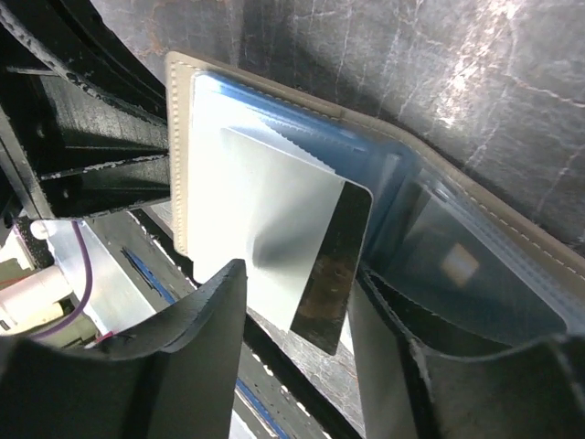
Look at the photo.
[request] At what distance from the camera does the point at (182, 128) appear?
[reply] about 14.2 centimeters
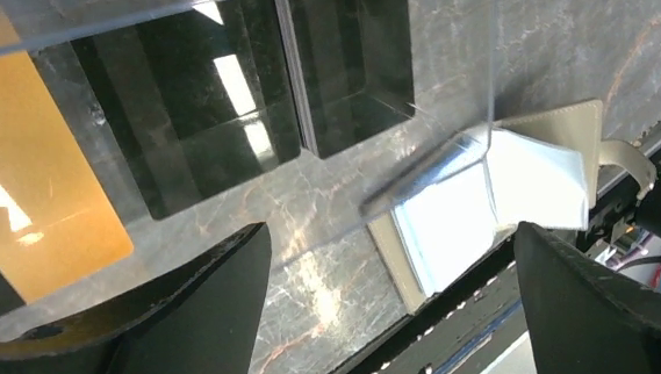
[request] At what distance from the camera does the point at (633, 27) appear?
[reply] about 34.0 centimeters
